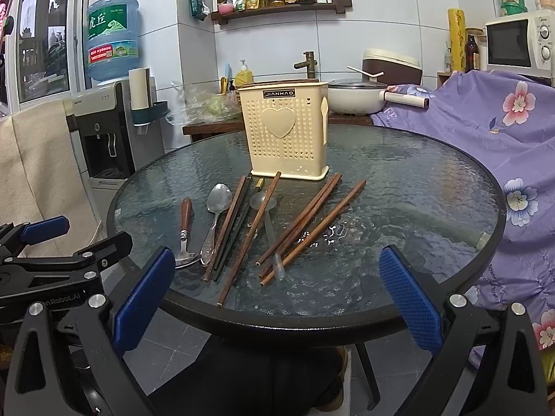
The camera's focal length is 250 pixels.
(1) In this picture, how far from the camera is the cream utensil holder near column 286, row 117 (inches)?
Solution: 15.3in
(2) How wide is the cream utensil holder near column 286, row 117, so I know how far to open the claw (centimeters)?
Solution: 13.6cm
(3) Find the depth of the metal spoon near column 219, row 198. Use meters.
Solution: 0.349m
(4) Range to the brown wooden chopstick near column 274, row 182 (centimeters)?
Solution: 37.1cm
